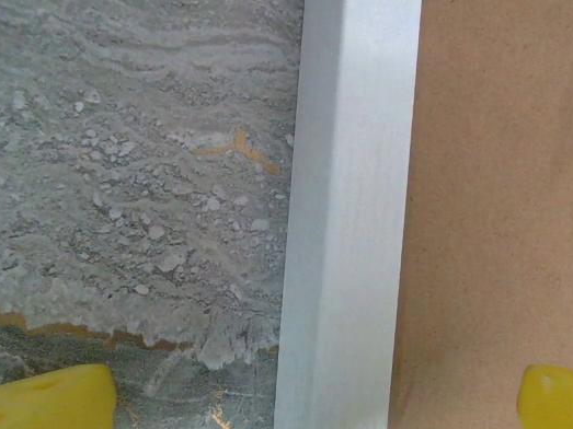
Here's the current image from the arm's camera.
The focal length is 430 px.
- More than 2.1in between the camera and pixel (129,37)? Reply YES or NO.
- YES
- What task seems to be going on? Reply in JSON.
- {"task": "unclear; the gripper is open above a surface with nothing held"}
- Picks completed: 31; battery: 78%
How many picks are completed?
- 31 picks
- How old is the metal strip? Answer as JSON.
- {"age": null, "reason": "can't tell from a photo"}
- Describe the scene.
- A silvery metal strip runs from top to bottom between two surfaces. On the left is a grey, stone-like patterned surface with pale flecks and a few tan veins, and on the right is a plain brown surface. Yellow gripper fingertips show at the lower left and lower right corners.
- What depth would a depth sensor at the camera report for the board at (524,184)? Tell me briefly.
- About 5.6in from the camera.
